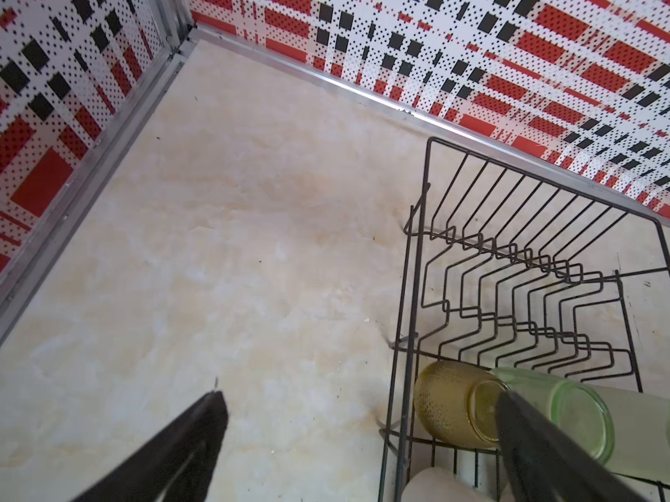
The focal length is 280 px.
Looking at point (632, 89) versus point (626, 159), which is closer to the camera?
point (632, 89)

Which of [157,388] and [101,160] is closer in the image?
[157,388]

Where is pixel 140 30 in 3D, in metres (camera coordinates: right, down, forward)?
(-0.273, -0.291, 0.422)

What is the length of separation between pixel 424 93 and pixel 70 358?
1.883 ft

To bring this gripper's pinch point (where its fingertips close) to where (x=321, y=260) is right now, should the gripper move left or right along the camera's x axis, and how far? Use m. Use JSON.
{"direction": "left", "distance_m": 0.022}

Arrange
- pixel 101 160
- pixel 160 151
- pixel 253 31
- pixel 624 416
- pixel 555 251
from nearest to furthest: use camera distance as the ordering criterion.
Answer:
pixel 624 416, pixel 160 151, pixel 101 160, pixel 555 251, pixel 253 31

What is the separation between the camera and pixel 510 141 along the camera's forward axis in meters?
0.525

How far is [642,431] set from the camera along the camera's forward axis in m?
0.223

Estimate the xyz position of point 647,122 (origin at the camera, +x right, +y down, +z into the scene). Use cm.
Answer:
(52.3, -20.1, 42.1)

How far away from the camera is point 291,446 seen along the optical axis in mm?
286

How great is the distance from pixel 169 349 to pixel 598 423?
40.6 centimetres

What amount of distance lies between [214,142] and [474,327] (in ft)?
1.352

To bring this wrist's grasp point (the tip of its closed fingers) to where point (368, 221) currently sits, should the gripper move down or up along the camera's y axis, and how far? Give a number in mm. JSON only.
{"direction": "up", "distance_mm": 88}

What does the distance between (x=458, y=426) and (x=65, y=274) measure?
1.296 ft

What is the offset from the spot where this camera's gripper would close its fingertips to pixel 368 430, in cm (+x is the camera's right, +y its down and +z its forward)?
(2.9, 12.9, 20.6)

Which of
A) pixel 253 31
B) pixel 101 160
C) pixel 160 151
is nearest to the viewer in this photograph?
pixel 160 151

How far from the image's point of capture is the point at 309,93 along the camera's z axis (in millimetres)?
441

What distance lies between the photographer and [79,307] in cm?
29.8

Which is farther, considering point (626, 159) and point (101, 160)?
point (626, 159)

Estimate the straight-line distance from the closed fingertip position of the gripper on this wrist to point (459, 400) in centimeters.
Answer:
18.2

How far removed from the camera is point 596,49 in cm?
35.8

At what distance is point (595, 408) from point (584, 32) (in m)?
0.436

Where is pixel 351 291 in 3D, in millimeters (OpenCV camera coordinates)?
(22, 47, 349)

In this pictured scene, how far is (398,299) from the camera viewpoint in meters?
0.356

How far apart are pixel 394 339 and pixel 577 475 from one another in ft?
0.940

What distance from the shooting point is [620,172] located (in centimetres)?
51.4

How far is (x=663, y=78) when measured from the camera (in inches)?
14.28
